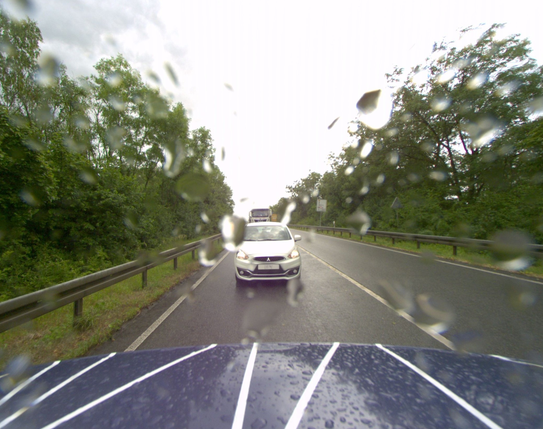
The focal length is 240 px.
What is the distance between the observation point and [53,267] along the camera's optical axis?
19.8ft

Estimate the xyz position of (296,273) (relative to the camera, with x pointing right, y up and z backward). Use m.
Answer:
(0.58, -1.42, -5.68)

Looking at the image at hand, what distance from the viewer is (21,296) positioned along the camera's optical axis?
16.6ft

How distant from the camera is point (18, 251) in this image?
18.1 feet

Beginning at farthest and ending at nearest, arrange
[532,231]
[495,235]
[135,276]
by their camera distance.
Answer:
1. [495,235]
2. [532,231]
3. [135,276]

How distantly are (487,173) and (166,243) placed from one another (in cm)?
1940

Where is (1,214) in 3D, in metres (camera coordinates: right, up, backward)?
(-7.00, 0.00, -5.73)

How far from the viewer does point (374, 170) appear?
20.1 m

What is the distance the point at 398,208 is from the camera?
16.6 metres

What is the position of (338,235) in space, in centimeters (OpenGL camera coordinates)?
(623, -202, -2295)

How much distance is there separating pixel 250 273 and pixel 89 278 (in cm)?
503

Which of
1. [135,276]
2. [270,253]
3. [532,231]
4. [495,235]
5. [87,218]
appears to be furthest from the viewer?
[495,235]

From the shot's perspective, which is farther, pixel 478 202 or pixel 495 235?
pixel 478 202

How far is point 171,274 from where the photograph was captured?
23.1 ft

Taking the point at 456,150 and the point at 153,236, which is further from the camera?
the point at 456,150

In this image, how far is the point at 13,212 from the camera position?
5.81 metres

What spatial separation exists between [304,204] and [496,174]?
44.9 meters

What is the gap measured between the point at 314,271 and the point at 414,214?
9.16m

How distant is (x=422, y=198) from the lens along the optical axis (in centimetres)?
1439

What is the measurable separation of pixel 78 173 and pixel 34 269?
3.23 meters

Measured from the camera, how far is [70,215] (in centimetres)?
789

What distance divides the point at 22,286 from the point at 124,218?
5.36 m
